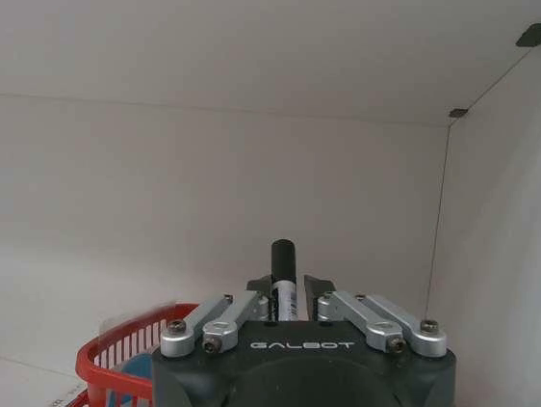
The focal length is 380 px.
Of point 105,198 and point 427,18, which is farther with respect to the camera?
point 105,198

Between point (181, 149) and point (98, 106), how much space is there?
0.120 meters

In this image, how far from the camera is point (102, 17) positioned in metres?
0.220

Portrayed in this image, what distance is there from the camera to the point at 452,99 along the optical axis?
11.10 inches

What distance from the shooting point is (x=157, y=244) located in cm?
42.1

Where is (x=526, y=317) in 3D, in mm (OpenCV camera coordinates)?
(112, 50, 164)

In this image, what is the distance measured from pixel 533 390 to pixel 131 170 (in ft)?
1.323

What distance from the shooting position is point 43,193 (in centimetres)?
45.7

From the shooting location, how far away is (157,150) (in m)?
0.425

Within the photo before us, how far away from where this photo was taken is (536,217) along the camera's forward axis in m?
0.165

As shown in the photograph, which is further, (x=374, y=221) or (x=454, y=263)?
(x=374, y=221)

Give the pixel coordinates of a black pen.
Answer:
[283,275]

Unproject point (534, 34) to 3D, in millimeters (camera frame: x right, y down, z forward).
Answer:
(125, -80, 176)

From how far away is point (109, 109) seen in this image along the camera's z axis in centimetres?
43.9

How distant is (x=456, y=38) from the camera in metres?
0.192

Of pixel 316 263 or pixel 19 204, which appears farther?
pixel 19 204

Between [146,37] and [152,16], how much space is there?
1.20 inches

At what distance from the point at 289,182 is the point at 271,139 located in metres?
0.050
